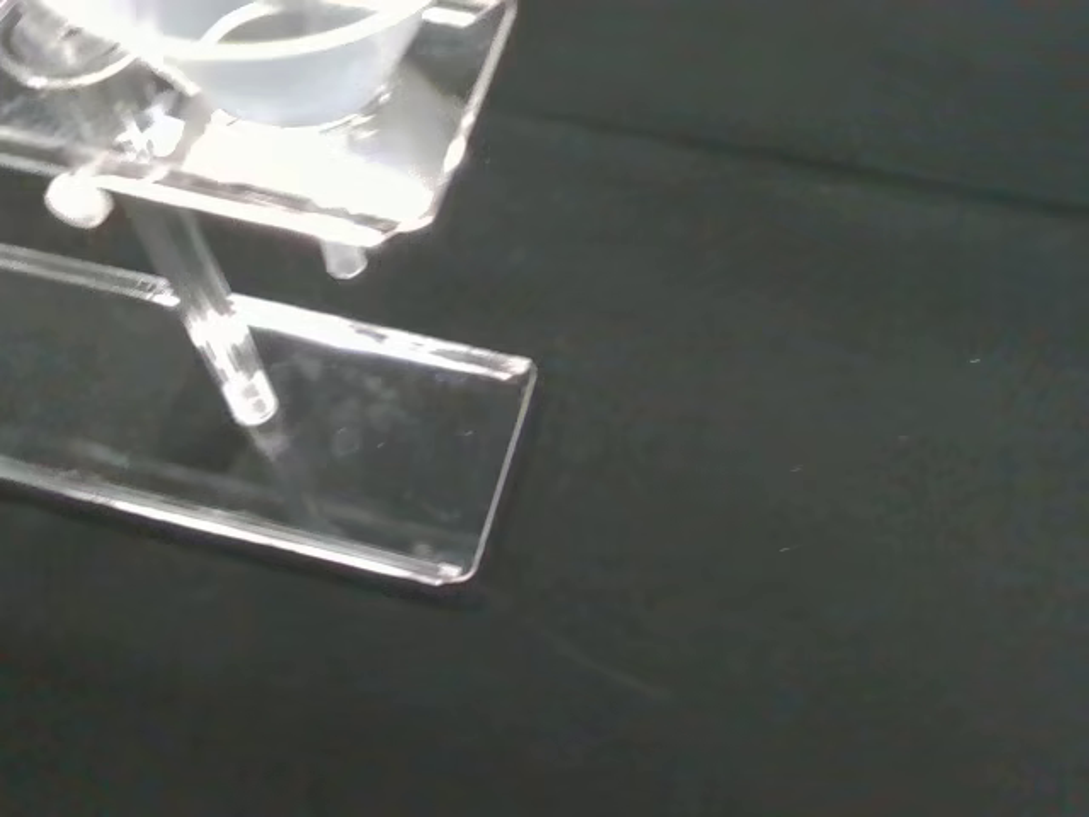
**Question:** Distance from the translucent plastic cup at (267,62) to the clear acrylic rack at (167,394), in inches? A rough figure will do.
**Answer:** About 9 inches

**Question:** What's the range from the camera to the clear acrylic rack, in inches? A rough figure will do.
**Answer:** About 16 inches

